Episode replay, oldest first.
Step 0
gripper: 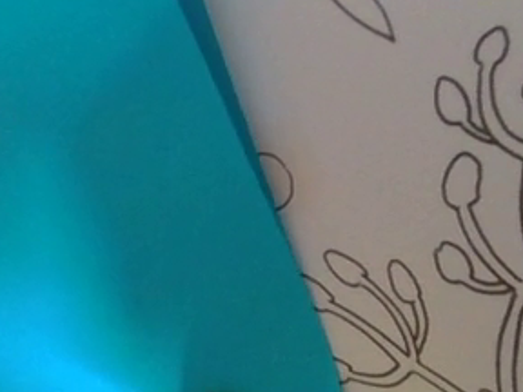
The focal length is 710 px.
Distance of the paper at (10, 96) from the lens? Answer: 3.7 inches
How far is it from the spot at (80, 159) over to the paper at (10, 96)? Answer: 0.6 inches
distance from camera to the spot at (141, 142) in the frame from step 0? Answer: 3.4 inches
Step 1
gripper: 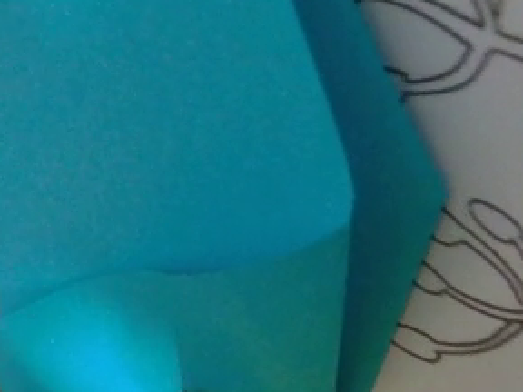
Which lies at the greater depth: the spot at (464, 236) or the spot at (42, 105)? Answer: the spot at (42, 105)
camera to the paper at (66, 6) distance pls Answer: 3.2 inches
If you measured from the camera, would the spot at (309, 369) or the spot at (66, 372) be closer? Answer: the spot at (309, 369)
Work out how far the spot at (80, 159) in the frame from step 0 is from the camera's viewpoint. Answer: 3.6 inches
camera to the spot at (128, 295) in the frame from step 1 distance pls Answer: 3.7 inches
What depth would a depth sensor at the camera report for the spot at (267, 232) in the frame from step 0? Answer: 3.2 inches
